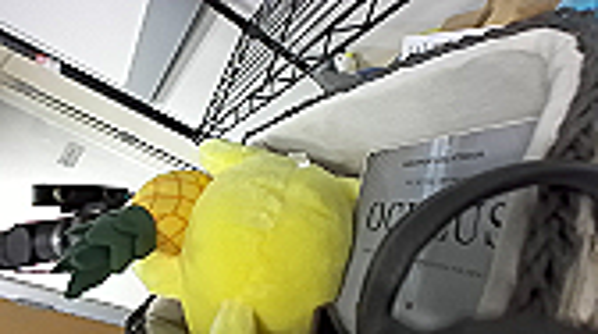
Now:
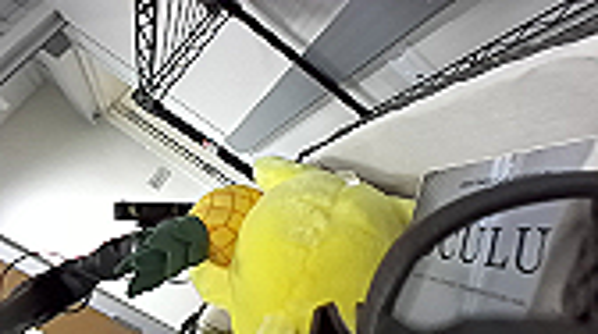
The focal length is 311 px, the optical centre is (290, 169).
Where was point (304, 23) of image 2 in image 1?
out of view
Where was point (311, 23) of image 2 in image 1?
out of view
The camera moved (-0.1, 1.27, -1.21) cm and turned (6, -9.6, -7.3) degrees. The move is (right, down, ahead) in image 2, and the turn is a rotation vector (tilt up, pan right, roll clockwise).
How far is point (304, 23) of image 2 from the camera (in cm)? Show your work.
Same point in image 1: out of view, so can't triangulate
Depth ≈ 36.9 cm
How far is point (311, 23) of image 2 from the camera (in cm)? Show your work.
Same point in image 1: out of view, so can't triangulate
Depth ≈ 36.3 cm
